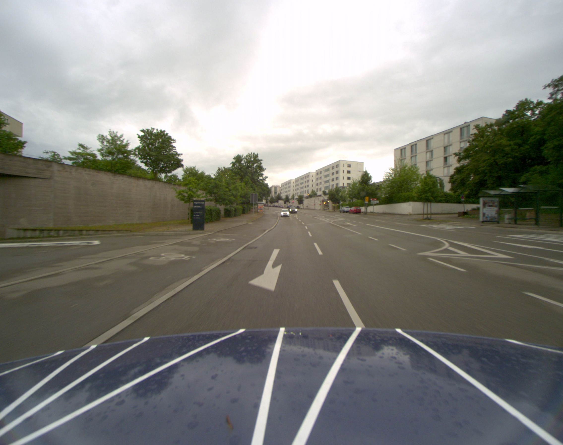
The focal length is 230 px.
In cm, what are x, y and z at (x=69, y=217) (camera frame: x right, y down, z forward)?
(-1650, -39, 1763)

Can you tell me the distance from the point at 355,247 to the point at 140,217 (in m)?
21.7

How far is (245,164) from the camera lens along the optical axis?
68.8 meters

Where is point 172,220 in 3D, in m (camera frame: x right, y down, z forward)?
(-13.00, -0.23, 27.11)

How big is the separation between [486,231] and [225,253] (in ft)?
53.3

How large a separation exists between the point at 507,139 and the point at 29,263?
39.7 m

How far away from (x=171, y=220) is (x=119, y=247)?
710 inches

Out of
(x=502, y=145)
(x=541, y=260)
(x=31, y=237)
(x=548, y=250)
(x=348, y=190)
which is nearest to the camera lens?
(x=541, y=260)

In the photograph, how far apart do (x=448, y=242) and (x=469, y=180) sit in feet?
93.0

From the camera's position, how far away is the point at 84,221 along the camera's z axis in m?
18.5

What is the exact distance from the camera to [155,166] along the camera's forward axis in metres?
25.9

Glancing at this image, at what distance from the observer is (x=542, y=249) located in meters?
8.60

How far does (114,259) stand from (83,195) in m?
15.6

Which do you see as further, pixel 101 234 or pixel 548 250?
pixel 101 234

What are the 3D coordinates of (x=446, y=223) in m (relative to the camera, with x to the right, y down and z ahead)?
(15.49, 0.04, 21.08)

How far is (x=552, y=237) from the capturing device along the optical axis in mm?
11201

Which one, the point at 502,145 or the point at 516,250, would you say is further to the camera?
the point at 502,145

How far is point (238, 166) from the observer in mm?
66293

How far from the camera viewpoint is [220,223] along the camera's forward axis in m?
24.9

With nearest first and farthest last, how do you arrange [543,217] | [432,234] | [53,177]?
1. [432,234]
2. [53,177]
3. [543,217]

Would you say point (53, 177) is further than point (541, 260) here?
Yes

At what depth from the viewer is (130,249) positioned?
9.38 m

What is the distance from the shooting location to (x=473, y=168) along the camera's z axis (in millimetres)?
29226
